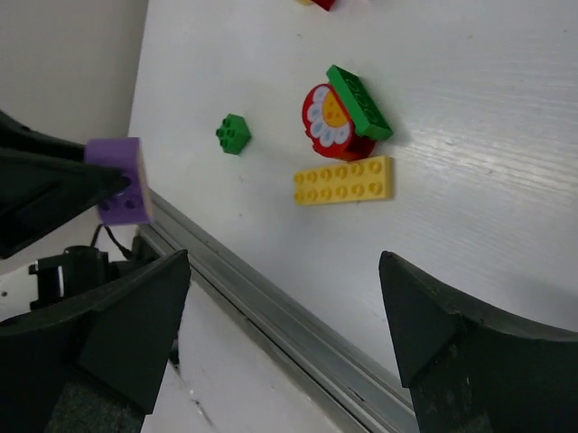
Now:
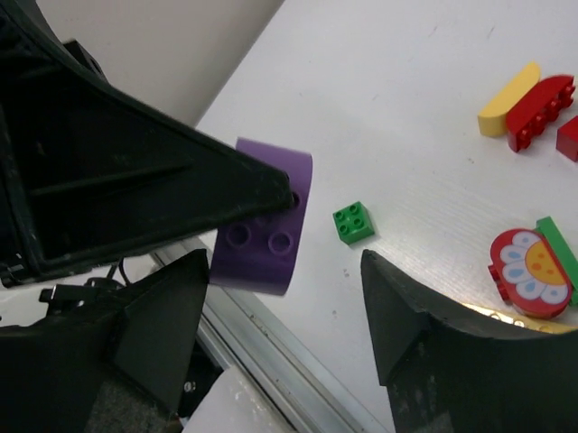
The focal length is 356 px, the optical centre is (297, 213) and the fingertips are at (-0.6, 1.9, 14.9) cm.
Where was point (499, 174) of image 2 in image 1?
[320, 38]
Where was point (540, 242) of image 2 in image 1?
[329, 91]
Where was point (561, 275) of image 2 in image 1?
[344, 115]
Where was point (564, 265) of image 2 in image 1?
[346, 104]
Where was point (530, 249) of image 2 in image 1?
[324, 101]
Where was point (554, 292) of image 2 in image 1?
[342, 132]
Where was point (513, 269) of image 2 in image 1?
[316, 125]
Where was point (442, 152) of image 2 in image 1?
[280, 38]
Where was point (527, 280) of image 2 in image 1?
[325, 130]
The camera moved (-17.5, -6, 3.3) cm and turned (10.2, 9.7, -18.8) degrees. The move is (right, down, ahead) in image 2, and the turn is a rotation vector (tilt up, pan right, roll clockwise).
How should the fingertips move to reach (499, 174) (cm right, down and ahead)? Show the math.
Match in image 1: (320, 38)
Lens distortion: small
Without the rotation = (320, 38) rotated by (-10.2, -9.7, 18.8) degrees = (302, 117)
Parallax in x = 302 - 499 = -197 px
Pixels from centre = 302 - 297 = 5 px
Depth = (focal length * move right - pixels from centre * move ahead) / parallax = (356 * (-17.5) - 5 * 3.3) / (-197) = (-6230 - 16.5) / (-197) = -6246.5 / (-197) = 31.7 cm
Right of the camera ~ 18.3 cm
Down from the camera ~ -3.6 cm
From the fingertips = (right, down, depth) - fingertips = (18.3, -3.6, 31.7) - (-0.6, 1.9, 14.9) = (18.9, -5.5, 16.8) cm
Between the fingers? no
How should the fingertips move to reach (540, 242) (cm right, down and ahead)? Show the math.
Match in image 1: (329, 91)
Lens distortion: small
Without the rotation = (329, 91) rotated by (-10.2, -9.7, 18.8) degrees = (295, 164)
Parallax in x = 295 - 540 = -245 px
Pixels from centre = 295 - 297 = -2 px
Depth = (focal length * move right - pixels from centre * move ahead) / parallax = (356 * (-17.5) - (-2) * 3.3) / (-245) = (-6230 - (-6.6)) / (-245) = -6223.4 / (-245) = 25.4 cm
Right of the camera ~ 17.6 cm
Down from the camera ~ 2.1 cm
From the fingertips = (right, down, depth) - fingertips = (17.6, 2.1, 25.4) - (-0.6, 1.9, 14.9) = (18.2, 0.2, 10.5) cm
Between the fingers? no
